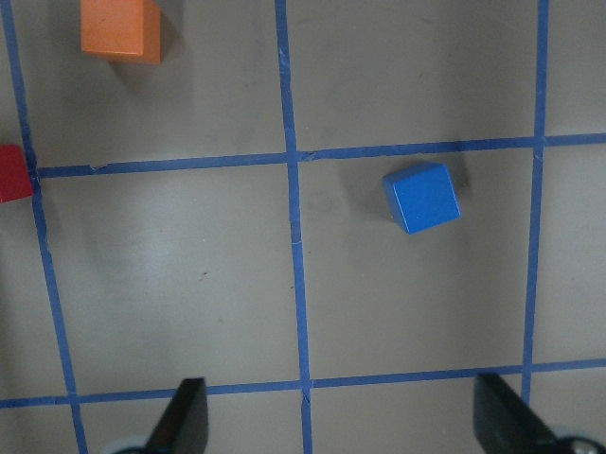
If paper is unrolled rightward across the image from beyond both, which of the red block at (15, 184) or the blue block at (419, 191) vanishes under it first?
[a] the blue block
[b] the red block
b
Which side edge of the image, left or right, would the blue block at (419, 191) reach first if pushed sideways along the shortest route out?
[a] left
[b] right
b
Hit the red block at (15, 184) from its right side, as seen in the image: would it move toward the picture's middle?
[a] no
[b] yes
a
